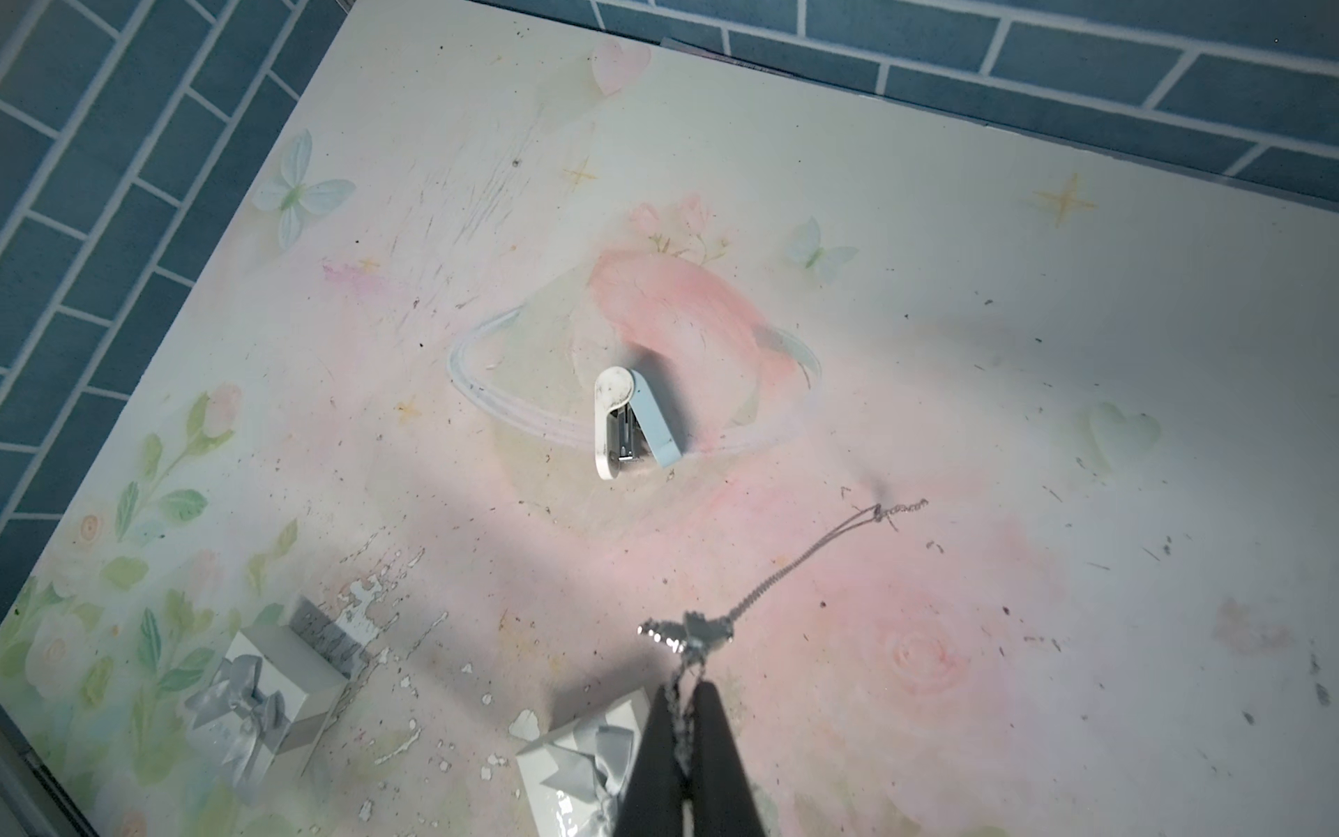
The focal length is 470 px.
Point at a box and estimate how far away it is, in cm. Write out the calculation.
Pixel: (267, 702)
Edge pixels: (213, 675), (313, 750)
Apparent span = √((313 - 213)² + (750 - 675)²) = 125 px
Physical span ≈ 8.2 cm
Depth = focal length · physical span / apparent span = 470 · 8.2 / 125 = 30.8 cm
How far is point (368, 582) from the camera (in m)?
0.344
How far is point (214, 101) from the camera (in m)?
0.456
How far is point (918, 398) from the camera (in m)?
0.289
